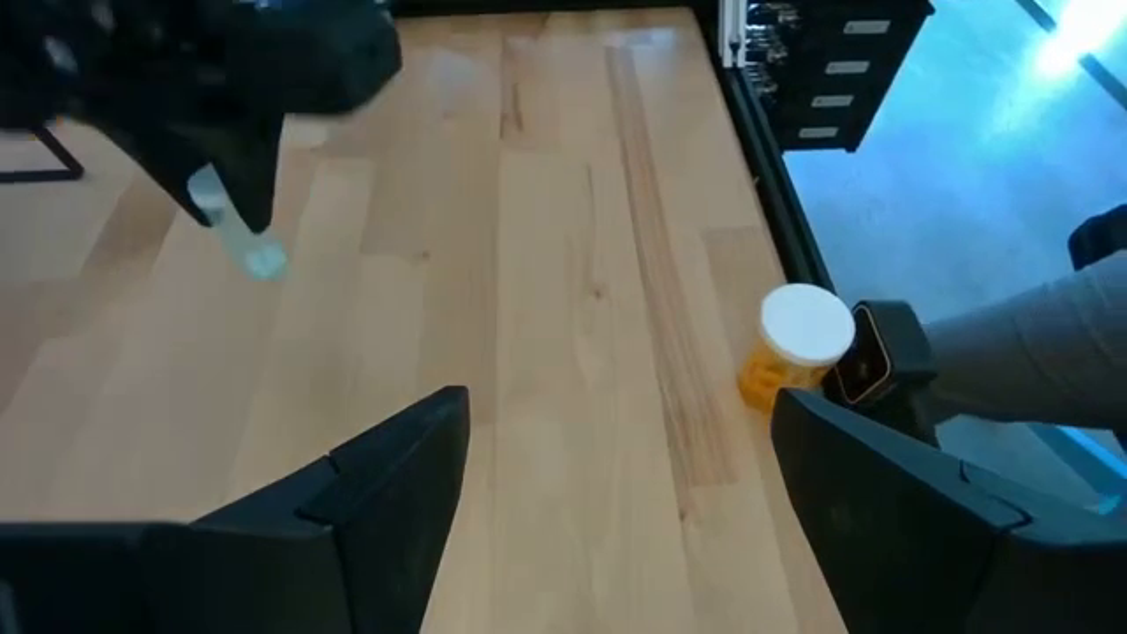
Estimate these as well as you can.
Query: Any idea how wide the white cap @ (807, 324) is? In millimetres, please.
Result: 46 mm
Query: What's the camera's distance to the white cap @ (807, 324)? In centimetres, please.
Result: 27.8 cm
